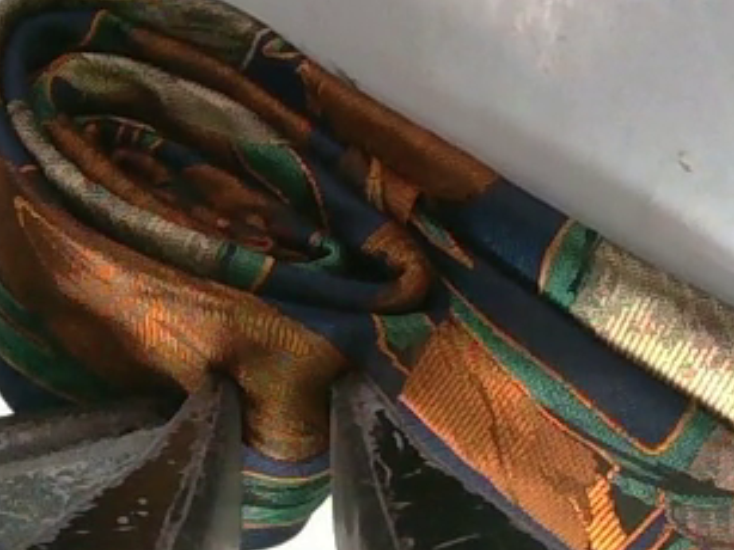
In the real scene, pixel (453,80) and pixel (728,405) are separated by five centimetres, point to point.
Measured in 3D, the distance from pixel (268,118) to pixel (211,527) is seven centimetres.
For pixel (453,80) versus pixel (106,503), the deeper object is pixel (453,80).
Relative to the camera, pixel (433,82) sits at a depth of fourteen centimetres.
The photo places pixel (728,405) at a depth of thirteen centimetres.
